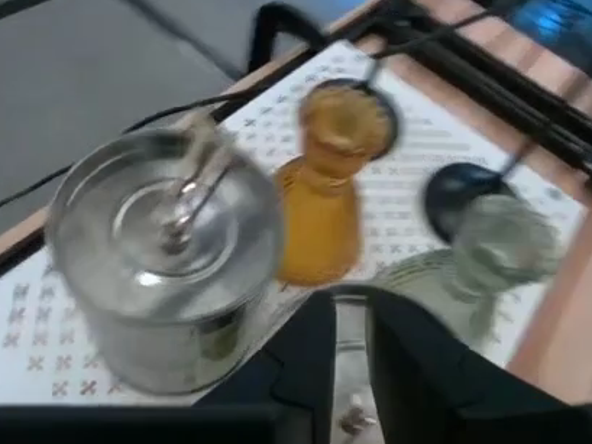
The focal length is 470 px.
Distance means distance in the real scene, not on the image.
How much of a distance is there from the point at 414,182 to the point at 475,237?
0.127 meters

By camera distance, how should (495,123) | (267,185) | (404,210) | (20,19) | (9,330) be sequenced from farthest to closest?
(20,19) → (495,123) → (9,330) → (404,210) → (267,185)

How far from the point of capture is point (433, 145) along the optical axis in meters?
0.331

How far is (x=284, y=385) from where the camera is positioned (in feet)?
0.206

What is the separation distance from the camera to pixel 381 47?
0.633 metres

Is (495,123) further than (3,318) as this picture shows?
Yes

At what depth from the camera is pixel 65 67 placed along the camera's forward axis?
163.6 centimetres

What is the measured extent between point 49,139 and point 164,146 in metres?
1.452

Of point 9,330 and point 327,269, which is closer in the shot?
point 327,269

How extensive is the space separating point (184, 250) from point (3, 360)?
229 mm

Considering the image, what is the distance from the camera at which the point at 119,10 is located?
1846mm

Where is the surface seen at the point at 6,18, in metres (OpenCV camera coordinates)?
(-1.035, -0.730, 1.711)

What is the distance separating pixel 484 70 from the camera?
0.620m

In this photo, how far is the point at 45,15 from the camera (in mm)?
1757

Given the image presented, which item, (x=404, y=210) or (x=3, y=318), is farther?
(x=3, y=318)

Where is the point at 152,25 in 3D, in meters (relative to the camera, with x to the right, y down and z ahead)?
(-0.551, -0.758, 1.834)

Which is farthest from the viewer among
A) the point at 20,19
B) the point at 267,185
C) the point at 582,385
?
the point at 20,19

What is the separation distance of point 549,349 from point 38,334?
0.436 meters

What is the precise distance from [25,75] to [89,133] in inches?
13.00

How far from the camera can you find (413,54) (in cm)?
62.9

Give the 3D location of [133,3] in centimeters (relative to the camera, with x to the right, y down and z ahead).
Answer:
(-64.0, -86.4, 188.4)

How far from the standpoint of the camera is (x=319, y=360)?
0.071 m

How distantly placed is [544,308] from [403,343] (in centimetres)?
44.9
